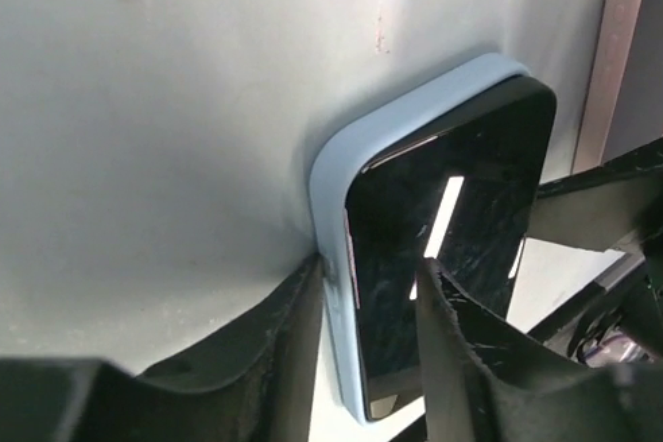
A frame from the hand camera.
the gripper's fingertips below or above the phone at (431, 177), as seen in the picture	below
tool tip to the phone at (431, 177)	0.032 metres
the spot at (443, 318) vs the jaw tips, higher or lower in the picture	lower
